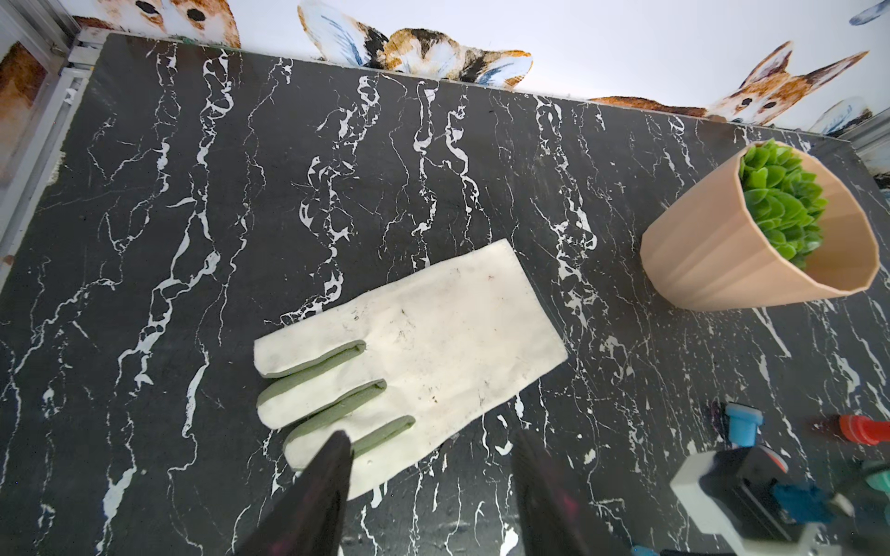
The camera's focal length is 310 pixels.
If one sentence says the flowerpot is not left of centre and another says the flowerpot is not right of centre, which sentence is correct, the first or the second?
the first

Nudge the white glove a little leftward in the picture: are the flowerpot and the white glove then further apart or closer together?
further apart

